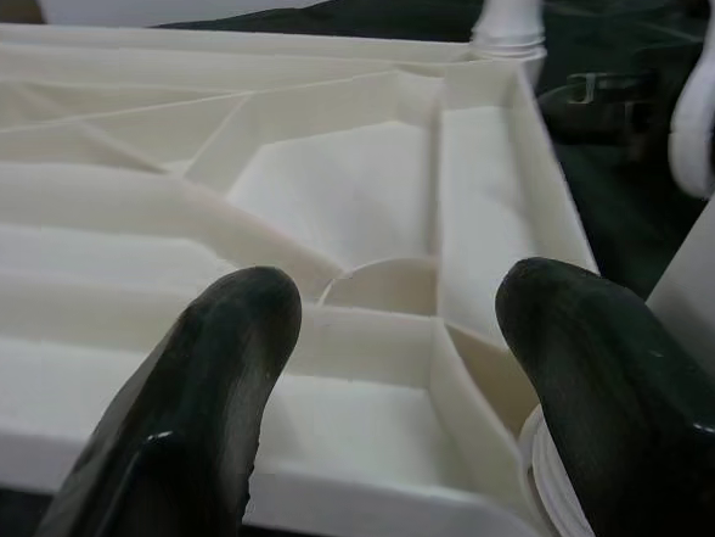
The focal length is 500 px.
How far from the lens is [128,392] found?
62 mm

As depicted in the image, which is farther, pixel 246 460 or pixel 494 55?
pixel 494 55

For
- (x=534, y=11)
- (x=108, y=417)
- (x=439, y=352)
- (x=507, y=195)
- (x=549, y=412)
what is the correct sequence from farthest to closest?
1. (x=534, y=11)
2. (x=507, y=195)
3. (x=439, y=352)
4. (x=549, y=412)
5. (x=108, y=417)

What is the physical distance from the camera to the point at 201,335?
0.069 meters

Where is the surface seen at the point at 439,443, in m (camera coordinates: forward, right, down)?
(0.125, 0.021, 0.044)

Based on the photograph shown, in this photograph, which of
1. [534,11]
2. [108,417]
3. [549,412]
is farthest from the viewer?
[534,11]

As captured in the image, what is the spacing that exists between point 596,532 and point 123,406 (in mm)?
65

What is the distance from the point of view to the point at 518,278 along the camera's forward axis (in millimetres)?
94

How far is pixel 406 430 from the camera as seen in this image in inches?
5.04

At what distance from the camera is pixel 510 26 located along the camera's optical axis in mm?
285

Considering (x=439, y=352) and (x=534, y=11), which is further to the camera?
(x=534, y=11)

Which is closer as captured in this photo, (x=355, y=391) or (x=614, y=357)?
(x=614, y=357)

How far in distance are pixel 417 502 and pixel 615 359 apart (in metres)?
0.051

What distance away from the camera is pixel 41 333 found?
0.141 metres

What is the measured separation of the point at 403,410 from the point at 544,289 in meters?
0.062

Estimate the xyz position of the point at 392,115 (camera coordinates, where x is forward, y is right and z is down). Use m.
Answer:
(0.274, 0.019, -0.085)

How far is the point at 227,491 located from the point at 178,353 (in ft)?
0.063

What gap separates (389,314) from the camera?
0.426ft

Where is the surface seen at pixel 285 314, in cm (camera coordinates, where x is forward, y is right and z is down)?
(9.3, -1.4, 0.9)

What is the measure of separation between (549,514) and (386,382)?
5.8cm

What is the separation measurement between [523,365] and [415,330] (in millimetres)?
42

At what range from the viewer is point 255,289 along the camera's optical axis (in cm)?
8.6

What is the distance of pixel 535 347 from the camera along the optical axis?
8.6 cm
